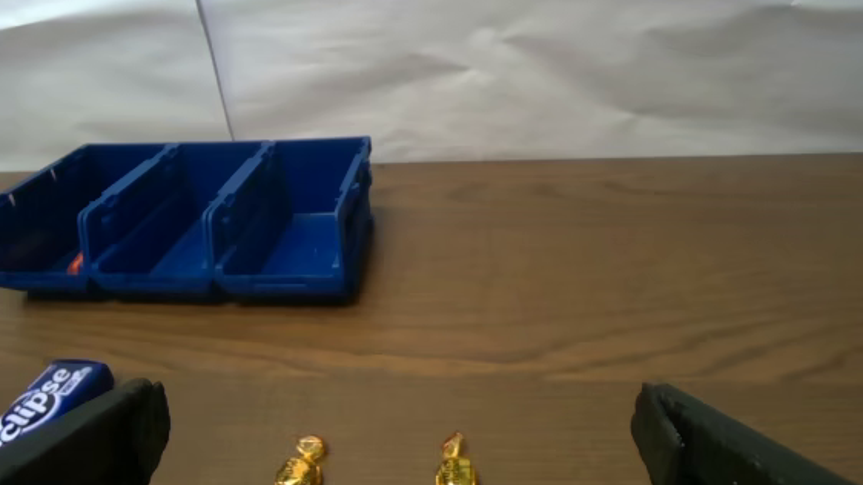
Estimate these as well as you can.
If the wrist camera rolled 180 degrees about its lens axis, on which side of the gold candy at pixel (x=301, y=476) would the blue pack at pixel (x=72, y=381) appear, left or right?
Right.
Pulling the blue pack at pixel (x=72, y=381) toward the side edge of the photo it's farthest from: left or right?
Right.
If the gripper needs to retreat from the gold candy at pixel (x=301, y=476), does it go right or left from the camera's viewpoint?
Right.
